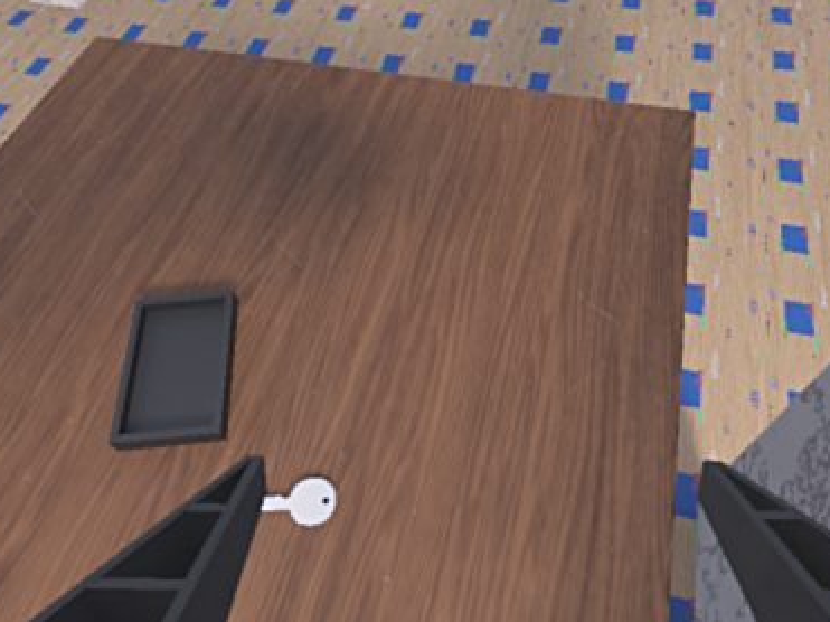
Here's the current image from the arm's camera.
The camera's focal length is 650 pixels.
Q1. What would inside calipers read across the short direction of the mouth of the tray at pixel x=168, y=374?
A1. 52mm

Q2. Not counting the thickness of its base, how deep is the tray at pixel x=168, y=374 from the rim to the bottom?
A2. 8mm

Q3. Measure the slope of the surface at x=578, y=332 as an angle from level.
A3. 0°

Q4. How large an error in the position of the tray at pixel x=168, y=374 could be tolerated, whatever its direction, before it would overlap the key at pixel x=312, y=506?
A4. 35mm

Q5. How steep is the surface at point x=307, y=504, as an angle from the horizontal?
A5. 0°

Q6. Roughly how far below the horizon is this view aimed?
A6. 58°

